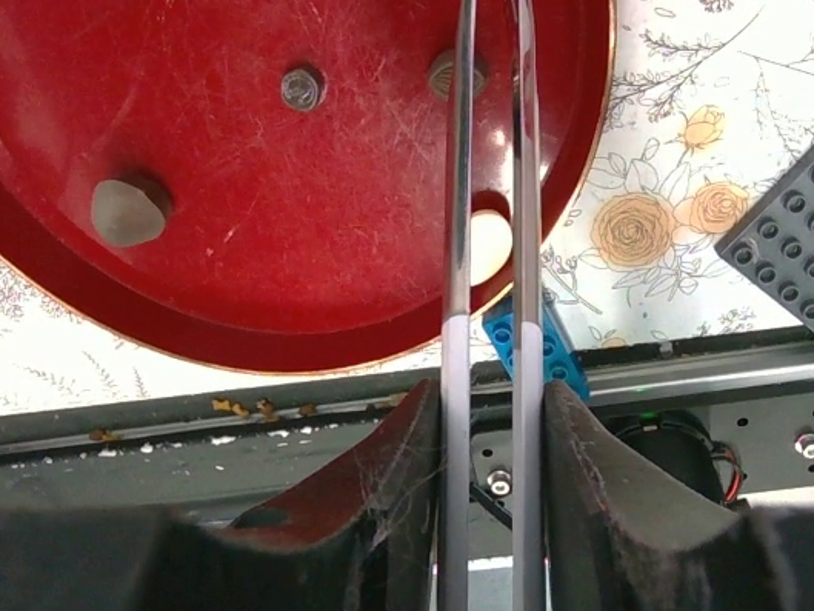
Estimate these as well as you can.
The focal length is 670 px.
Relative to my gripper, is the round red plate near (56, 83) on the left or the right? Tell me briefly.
Should be left.
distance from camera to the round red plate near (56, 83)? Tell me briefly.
It's 288 mm away.
